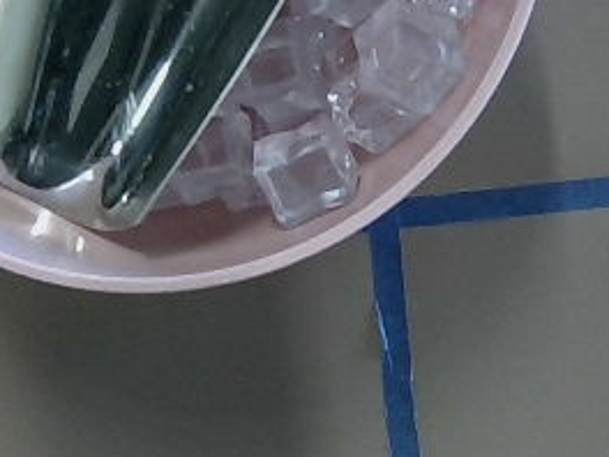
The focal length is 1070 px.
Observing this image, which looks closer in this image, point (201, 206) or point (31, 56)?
point (31, 56)

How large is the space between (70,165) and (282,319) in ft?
0.305

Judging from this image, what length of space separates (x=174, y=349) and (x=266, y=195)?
7.8cm

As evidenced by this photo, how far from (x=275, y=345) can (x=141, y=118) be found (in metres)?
0.102

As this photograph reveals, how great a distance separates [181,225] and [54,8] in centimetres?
6.9

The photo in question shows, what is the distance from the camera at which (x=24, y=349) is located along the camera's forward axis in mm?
368

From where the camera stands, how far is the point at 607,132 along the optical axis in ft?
1.140

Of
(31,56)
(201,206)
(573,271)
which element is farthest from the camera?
(573,271)

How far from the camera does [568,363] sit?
34.6cm

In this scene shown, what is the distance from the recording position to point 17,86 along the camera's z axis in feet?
0.978

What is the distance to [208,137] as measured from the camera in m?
0.311

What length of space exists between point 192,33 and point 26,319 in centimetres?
13.6

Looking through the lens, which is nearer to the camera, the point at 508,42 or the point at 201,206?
the point at 508,42

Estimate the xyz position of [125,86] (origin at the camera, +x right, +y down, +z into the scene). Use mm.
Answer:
(-48, -38, 293)

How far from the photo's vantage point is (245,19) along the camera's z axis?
0.275 metres

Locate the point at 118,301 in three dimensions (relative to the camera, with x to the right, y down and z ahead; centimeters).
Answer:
(-6.3, 2.5, 36.5)

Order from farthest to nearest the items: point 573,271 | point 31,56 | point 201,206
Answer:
point 573,271 > point 201,206 > point 31,56

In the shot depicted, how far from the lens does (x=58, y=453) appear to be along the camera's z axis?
36.5 centimetres

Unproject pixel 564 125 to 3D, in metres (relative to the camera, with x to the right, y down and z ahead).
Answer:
(0.085, -0.034, 0.350)

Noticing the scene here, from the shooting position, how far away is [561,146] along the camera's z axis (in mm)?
349

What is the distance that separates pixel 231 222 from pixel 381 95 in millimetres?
57

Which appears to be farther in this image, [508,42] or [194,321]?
[194,321]

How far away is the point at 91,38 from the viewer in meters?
0.293
